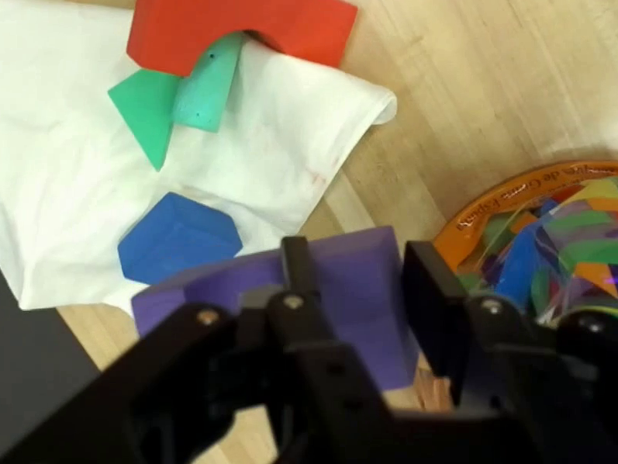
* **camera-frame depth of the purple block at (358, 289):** 15cm
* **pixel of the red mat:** not in view
